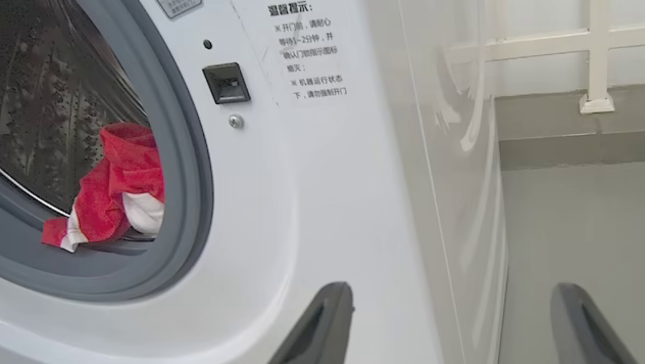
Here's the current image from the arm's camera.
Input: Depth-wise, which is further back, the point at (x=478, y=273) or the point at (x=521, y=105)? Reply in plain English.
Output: Comparing the point at (x=478, y=273) with the point at (x=521, y=105), the object at greater depth is the point at (x=521, y=105).
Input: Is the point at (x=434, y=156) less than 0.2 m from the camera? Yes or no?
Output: No.
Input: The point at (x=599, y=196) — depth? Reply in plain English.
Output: The camera sees the point at (x=599, y=196) at a depth of 0.922 m.
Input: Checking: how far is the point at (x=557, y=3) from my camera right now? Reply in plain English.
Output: The photo places the point at (x=557, y=3) at a depth of 1.094 m.
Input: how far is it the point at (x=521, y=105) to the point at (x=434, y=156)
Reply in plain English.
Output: The Euclidean distance from the point at (x=521, y=105) to the point at (x=434, y=156) measures 1.025 m.
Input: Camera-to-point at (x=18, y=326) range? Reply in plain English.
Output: The distance between the lens and the point at (x=18, y=326) is 0.538 m.
